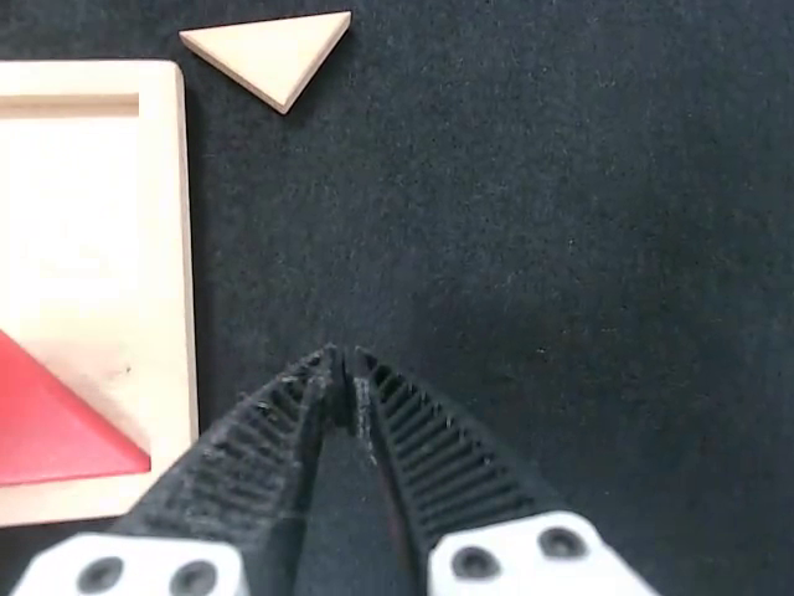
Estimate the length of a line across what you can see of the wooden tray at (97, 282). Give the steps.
Physical span ≈ 12.6 cm
Edges: (98, 61), (98, 515)
Apparent span = 515 - 61 = 454 px
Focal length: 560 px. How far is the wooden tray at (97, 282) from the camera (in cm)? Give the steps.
Depth = focal length × physical span / apparent span = 560 × 12.6 / 454 = 15.5 cm
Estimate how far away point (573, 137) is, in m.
0.18
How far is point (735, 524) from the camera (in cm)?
17.1
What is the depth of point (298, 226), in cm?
16.7
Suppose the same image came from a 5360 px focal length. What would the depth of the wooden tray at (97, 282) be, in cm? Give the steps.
Depth = focal length × physical span / apparent span = 5360 × 12.6 / 454 = 148.8 cm
